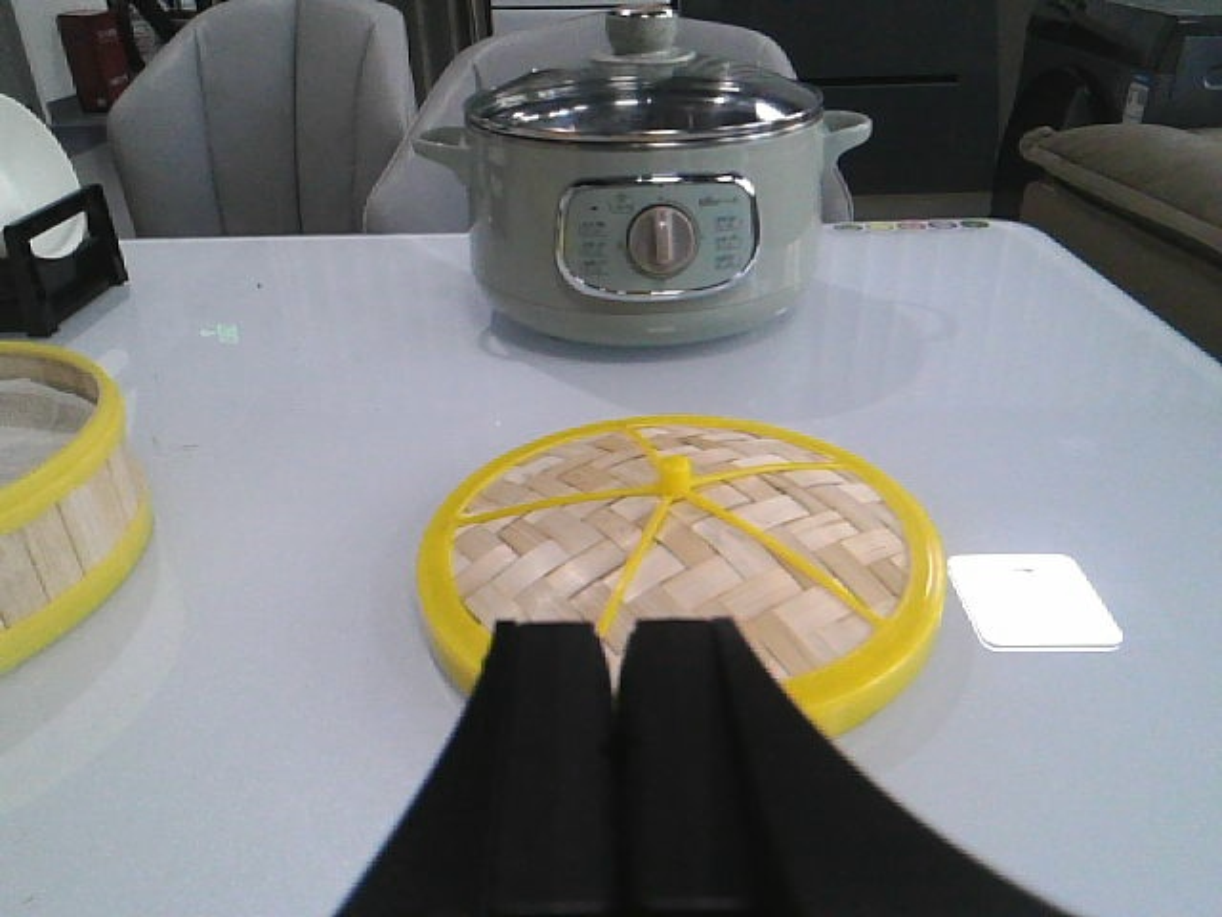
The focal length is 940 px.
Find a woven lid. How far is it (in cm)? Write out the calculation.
Location: (617, 524)
Endpoints: (427, 531), (942, 596)
Size in pixels = √((942 - 427)² + (596 - 531)²) = 519 px
Real size ≈ 21.2 cm
Distance = focal length × real size / size in pixels = 940 × 21.2 / 519 = 38.4 cm
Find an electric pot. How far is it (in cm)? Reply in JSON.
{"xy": [642, 182], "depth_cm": 53.7}
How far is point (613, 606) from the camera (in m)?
0.34
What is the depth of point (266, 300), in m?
0.72
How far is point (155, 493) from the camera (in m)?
0.48
